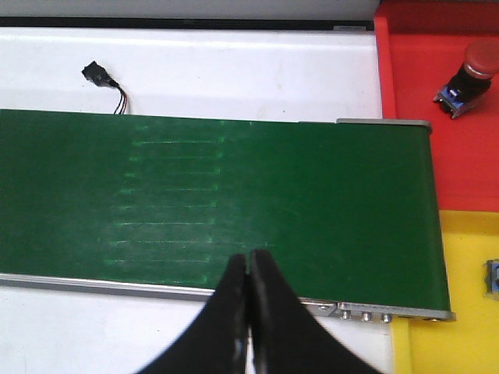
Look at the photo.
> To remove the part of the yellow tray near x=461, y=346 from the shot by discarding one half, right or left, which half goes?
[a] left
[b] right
b
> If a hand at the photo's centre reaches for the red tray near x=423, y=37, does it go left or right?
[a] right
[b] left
a
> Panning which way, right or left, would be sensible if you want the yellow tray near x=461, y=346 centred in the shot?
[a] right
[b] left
a
